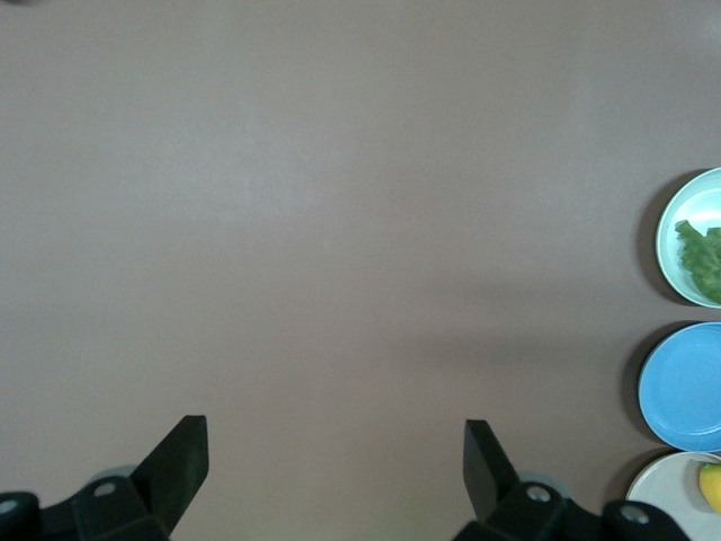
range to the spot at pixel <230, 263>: 632 mm.
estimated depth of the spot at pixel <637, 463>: 663 mm.
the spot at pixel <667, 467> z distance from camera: 653 mm.
